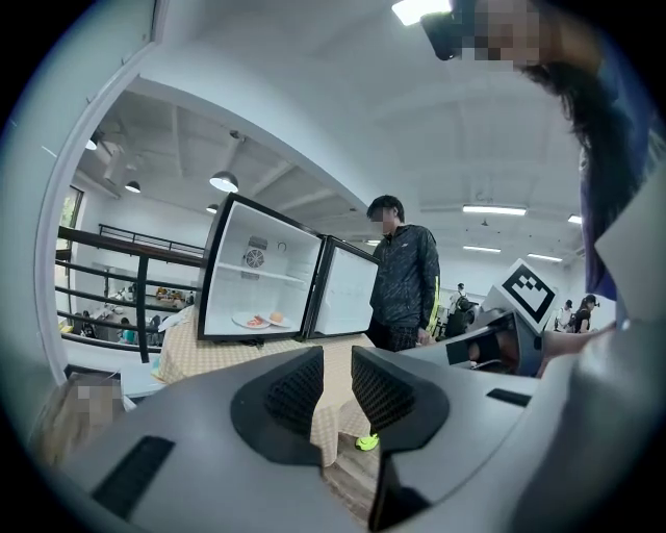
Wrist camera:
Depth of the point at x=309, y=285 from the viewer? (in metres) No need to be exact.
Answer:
0.66m, roughly.
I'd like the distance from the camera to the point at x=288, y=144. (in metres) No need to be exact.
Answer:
Approximately 1.23m.
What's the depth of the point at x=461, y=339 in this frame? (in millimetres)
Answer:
Looks like 110mm.
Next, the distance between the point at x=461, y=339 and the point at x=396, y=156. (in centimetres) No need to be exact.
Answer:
I get 341cm.
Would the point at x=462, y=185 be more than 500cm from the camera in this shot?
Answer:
No.
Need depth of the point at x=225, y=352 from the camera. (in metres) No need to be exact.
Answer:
Estimated at 0.42m.
